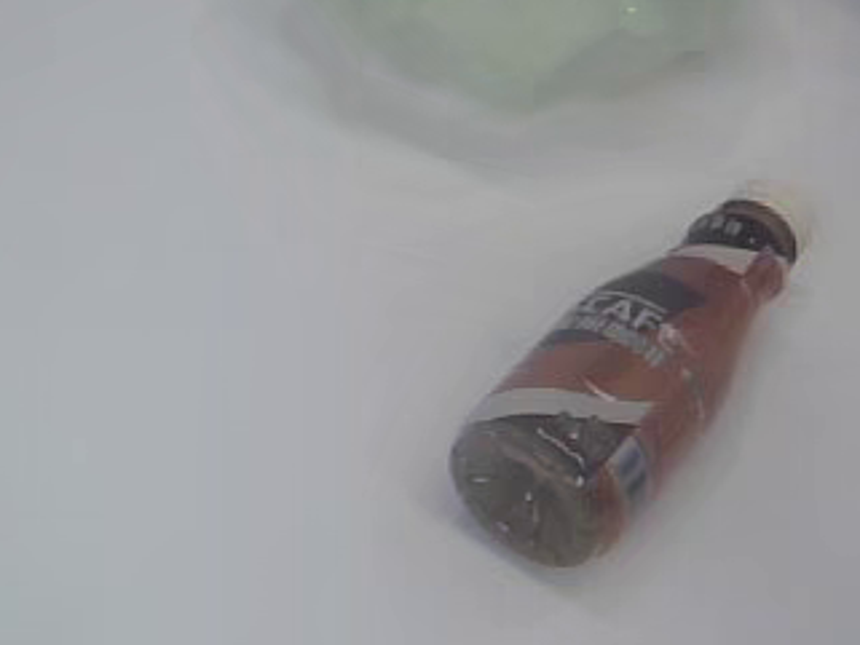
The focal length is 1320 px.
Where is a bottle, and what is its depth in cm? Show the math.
Location: (571, 442)
Endpoints: (576, 308), (707, 418)
Size in the image = √((707 - 576)² + (418 - 308)²) = 171 px
Real size ≈ 5.2 cm
Distance from the camera = focal length × real size / size in the image = 1320 × 5.2 / 171 = 40.1 cm
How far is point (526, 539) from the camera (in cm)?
40.2
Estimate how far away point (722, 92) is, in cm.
55.5
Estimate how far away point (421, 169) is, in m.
0.525
